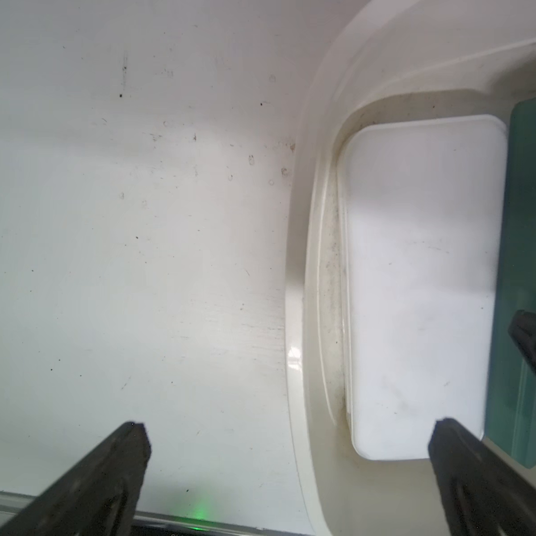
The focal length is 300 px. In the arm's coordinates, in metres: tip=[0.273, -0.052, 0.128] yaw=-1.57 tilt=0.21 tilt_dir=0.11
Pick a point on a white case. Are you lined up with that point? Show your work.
White case: at (419, 287)
Spot straight below the gripper: (296, 295)
Gap right in the image ≈ 0.073 m
Gap up in the image ≈ 0.016 m
Image right, in the arm's axes = (cos(yaw), sin(yaw)) = (cos(-1.57), sin(-1.57)) = (0.001, -1.000)
Image up, in the arm's axes = (-sin(yaw), cos(yaw)) = (1.000, 0.001)
Move = gap right × image right + gap up × image up = 0.073 × (0.001, -1.000) + 0.016 × (1.000, 0.001) = (0.016, -0.073) m
Goal = tip + move = (0.273, -0.052) + (0.016, -0.073) = (0.289, -0.125) m
Length of the move = √(0.016² + (-0.073)²) = 0.075 m
Lined up (within 0.02 m)? 0.075 ≥ 0.02, so no
